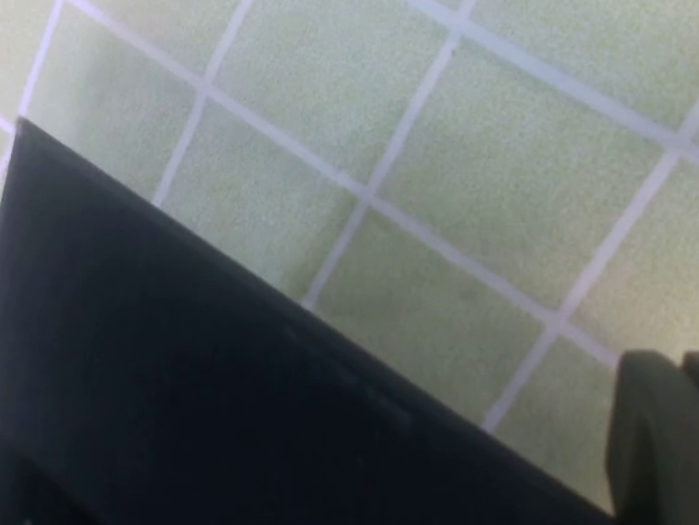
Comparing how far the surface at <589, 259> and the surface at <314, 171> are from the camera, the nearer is the surface at <589, 259>.
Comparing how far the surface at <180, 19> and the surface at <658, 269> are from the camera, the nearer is the surface at <658, 269>.
